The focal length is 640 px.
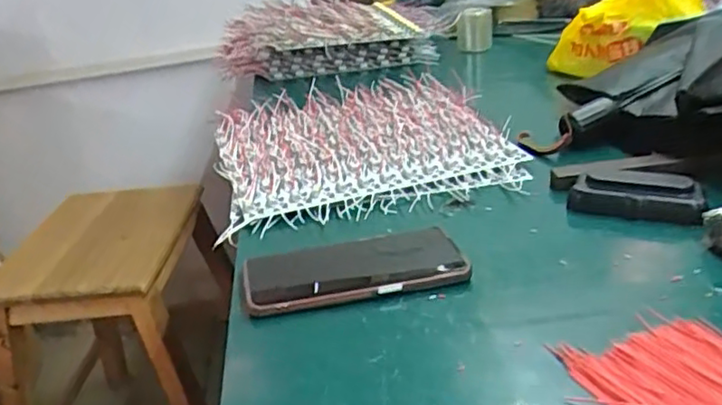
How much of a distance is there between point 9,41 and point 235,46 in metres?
0.63

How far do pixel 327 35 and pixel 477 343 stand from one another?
667 millimetres

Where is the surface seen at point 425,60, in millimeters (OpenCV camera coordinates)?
(99, -218, 982)

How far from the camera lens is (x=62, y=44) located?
1.33 m

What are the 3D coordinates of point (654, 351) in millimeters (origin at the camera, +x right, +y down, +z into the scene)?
(170, 86, 371)

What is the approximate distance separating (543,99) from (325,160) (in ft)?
1.78

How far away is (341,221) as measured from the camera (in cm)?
57.4

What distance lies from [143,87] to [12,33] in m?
0.32

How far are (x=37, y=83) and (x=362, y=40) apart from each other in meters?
0.84

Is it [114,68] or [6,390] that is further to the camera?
[114,68]

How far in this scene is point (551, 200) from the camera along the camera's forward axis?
0.59m

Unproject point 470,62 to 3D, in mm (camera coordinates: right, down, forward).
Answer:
(177, -227, 1039)

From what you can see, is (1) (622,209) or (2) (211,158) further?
(2) (211,158)

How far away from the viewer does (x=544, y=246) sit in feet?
1.66

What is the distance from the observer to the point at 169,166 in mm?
1387

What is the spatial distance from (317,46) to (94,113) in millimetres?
674

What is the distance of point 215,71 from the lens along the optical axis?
109.7cm

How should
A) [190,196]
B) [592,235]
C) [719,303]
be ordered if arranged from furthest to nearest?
[190,196], [592,235], [719,303]

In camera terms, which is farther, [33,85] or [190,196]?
[33,85]

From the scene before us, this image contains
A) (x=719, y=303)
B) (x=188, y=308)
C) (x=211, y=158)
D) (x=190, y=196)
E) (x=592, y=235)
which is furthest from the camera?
(x=188, y=308)

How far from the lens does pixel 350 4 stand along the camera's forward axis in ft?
3.71

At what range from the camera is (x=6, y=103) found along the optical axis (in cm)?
145.2

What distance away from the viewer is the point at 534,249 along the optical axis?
0.50 meters
